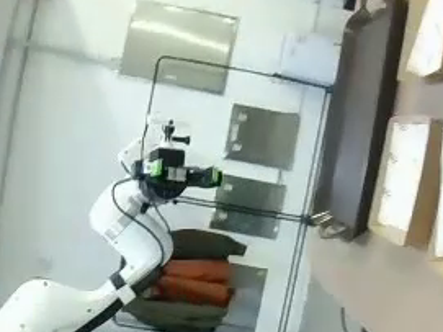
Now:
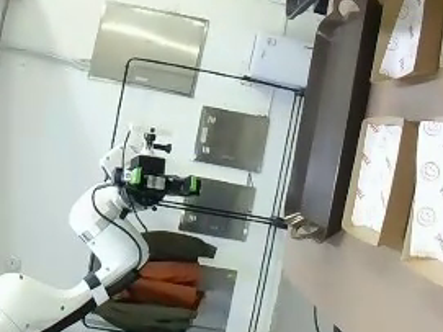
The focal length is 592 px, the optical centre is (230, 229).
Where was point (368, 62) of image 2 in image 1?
[395, 60]
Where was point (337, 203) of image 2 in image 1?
[364, 202]
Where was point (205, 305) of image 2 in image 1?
[235, 302]
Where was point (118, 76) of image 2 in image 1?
[149, 74]
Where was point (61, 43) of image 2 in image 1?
[91, 42]
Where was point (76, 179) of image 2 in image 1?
[106, 177]
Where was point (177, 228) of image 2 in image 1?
[207, 226]
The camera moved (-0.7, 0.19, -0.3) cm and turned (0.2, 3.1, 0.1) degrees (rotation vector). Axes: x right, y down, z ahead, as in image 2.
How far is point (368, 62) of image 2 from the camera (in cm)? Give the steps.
In image 1: (395, 60)
Lens distortion: too large to triangulate
Depth by eye ~ 81.2 cm
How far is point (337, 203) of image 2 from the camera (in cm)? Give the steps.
In image 1: (364, 202)
Lens distortion: small
Without the rotation = (364, 202) rotated by (-0.2, -3.1, -0.1) degrees = (331, 204)
Disparity in x = 331 - 337 = -6 px, too small to triangulate
Depth by eye ~ 83.6 cm
